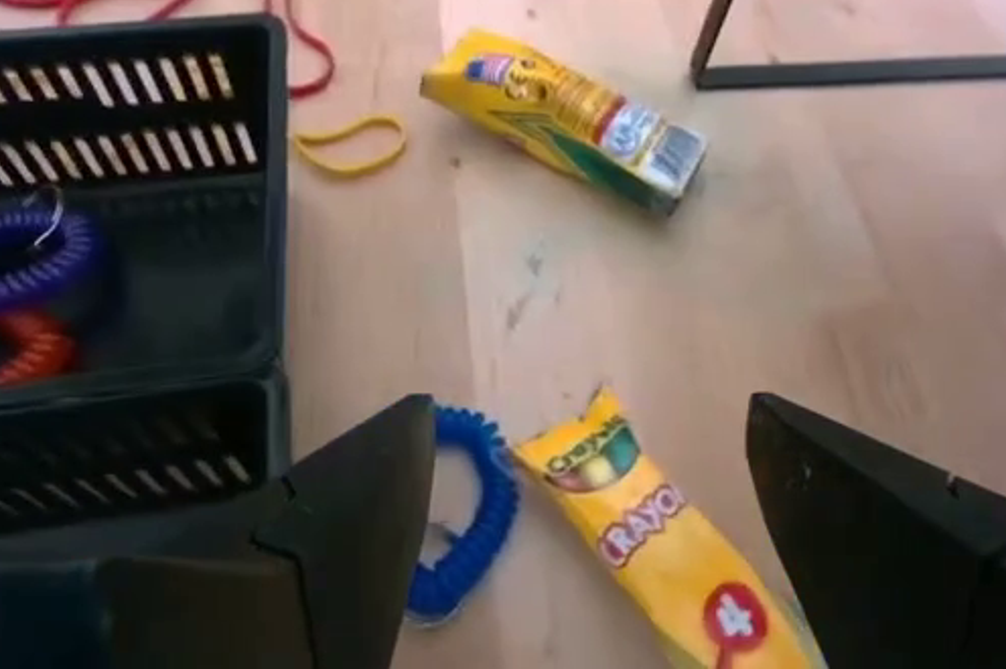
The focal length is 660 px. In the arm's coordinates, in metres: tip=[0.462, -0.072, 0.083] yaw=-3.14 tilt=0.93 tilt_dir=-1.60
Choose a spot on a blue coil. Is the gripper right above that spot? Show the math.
Blue coil: pixel (463, 507)
Where the gripper would land: (561, 507)
Error right in the picture ~ -0.024 m
Error up in the picture ~ 0.005 m
Picture right, in the arm's axes = (cos(yaw), sin(yaw)) = (cos(-3.14), sin(-3.14)) = (-1.000, -0.002)
Picture up, in the arm's axes = (-sin(yaw), cos(yaw)) = (0.002, -1.000)
Move = error right * picture right + error up * picture up = -0.024 * (-1.000, -0.002) + 0.005 * (0.002, -1.000) = (0.024, -0.005) m
Goal = tip + move = (0.462, -0.072) + (0.024, -0.005) = (0.486, -0.077) m
Distance to move = sqrt(0.024**2 + (-0.005)**2) = 0.025 m
Lined up (within 0.02 m)? 0.025 >= 0.02, so no
